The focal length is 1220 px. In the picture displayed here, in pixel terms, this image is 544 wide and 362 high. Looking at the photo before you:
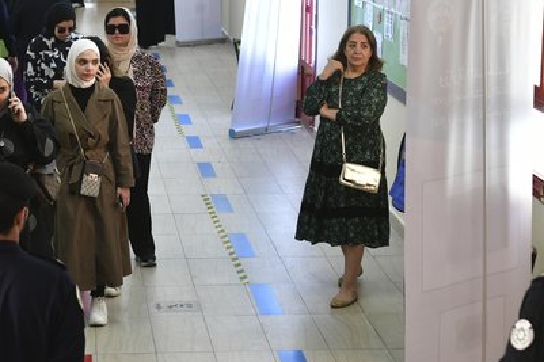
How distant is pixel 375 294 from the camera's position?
25.6ft

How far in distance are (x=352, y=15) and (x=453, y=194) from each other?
5480 mm

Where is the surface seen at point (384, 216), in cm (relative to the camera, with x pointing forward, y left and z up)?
(732, -67, -21)

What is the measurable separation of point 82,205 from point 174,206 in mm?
2968

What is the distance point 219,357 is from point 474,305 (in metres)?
1.86

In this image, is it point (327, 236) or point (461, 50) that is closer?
point (461, 50)

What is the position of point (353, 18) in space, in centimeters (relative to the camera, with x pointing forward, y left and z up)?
(1045, -70, 140)

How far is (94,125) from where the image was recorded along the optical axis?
6.67m

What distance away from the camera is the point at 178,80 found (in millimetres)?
15475

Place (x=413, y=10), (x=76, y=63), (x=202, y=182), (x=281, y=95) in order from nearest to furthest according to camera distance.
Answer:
(x=413, y=10) → (x=76, y=63) → (x=202, y=182) → (x=281, y=95)

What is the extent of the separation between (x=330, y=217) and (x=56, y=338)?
3.90m

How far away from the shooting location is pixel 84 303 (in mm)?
7277

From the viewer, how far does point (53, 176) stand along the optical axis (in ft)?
20.6

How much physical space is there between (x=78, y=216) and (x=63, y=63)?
156 centimetres

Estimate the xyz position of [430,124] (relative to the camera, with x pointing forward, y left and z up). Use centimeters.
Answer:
(510, -66, 24)

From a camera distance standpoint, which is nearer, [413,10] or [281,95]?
[413,10]

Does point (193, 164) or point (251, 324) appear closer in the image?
point (251, 324)

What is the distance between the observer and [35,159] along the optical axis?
6.09m

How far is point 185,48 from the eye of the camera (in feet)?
59.8

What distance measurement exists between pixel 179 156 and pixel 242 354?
15.8 ft

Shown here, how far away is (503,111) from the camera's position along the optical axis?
5.37 meters

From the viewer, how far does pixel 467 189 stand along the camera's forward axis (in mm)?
5267

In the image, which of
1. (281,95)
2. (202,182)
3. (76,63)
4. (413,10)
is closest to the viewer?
(413,10)
